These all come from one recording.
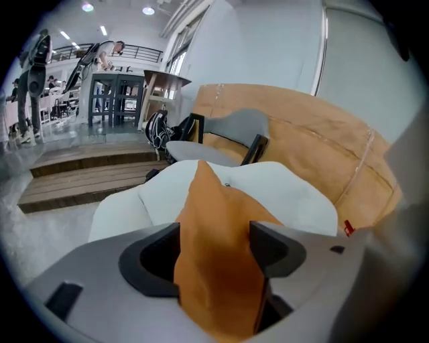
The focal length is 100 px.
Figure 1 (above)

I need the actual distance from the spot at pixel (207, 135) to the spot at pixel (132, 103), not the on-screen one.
Looks like 185.2 cm.
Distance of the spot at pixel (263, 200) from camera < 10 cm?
No.
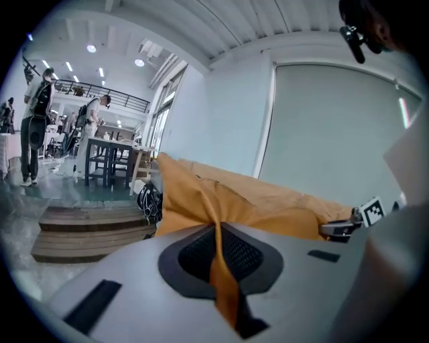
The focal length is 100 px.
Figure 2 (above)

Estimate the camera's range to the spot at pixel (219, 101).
120.8 cm, roughly.
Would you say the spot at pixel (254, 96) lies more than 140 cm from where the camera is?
No.
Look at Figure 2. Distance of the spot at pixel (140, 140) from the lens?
Approximately 421.0 cm.
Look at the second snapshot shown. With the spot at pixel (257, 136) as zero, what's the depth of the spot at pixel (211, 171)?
Around 24.8 cm deeper.
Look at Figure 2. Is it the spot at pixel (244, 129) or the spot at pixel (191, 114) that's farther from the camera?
The spot at pixel (191, 114) is further.
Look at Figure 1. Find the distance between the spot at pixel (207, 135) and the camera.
102.9 cm from the camera.
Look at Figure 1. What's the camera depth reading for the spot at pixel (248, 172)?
Its depth is about 27.5 cm.
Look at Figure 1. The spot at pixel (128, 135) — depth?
Maybe 91.5 cm.
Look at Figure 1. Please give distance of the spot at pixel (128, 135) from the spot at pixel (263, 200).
Roughly 141.3 cm.
